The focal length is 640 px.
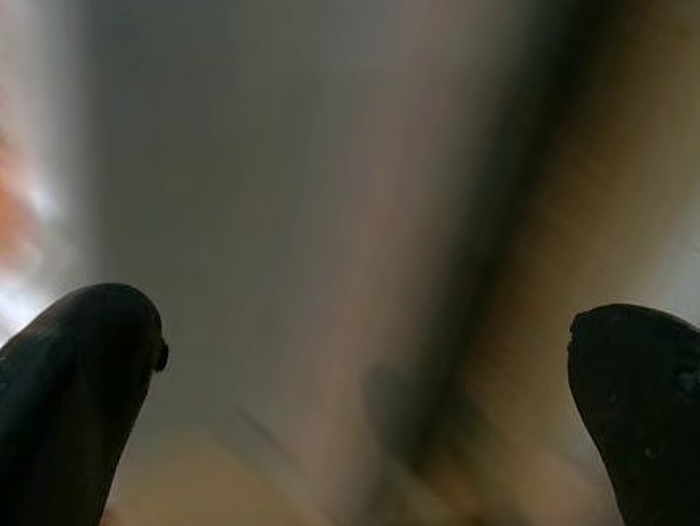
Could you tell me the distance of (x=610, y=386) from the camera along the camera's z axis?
89 mm

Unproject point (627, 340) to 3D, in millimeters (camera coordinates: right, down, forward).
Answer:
(36, 10, 85)

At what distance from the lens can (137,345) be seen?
8.9 centimetres

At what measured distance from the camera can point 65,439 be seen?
0.066 m

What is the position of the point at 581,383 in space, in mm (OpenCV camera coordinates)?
(35, 18, 99)

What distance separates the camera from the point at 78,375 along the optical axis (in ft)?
0.232

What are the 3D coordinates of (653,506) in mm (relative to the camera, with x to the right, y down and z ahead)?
(36, 29, 79)

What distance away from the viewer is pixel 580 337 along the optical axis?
9.9 cm

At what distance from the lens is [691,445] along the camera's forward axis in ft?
0.233

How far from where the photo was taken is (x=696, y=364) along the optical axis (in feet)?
0.240

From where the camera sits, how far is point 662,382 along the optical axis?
0.250 feet

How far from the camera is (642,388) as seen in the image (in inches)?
3.18
